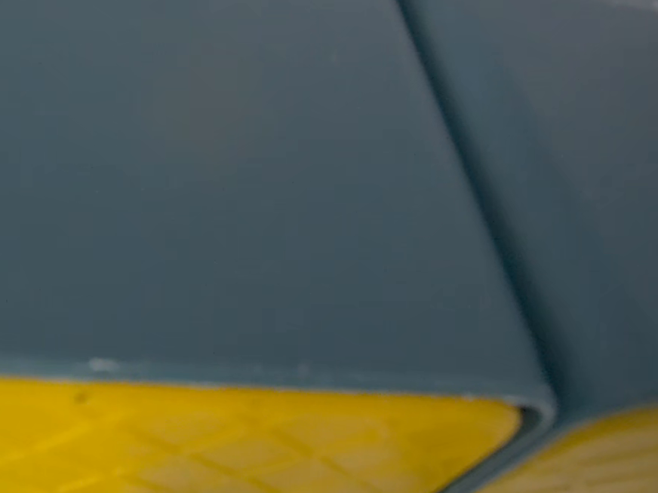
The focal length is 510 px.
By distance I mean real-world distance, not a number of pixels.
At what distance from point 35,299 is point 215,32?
43mm

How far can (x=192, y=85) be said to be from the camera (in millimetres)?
61

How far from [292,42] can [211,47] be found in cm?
1.1

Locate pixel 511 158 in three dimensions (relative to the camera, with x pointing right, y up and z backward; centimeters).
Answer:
(2.1, 0.9, -6.6)

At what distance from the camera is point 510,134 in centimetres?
6.8

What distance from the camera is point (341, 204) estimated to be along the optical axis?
0.181ft

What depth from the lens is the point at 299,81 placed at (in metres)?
0.067

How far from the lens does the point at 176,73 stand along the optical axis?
62 mm

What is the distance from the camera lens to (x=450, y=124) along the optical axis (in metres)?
0.070

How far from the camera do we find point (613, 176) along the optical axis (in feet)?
0.222

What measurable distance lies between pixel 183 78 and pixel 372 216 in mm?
28

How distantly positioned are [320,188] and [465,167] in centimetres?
2.0

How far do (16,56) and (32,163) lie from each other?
0.016 metres

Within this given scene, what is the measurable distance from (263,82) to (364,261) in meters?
0.027

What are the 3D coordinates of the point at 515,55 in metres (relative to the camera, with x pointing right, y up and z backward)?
(0.025, 0.024, -0.079)

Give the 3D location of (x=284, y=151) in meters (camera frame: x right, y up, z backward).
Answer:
(-0.005, 0.009, -0.058)

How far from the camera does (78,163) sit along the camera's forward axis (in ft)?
0.161

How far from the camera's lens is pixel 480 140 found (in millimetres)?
67
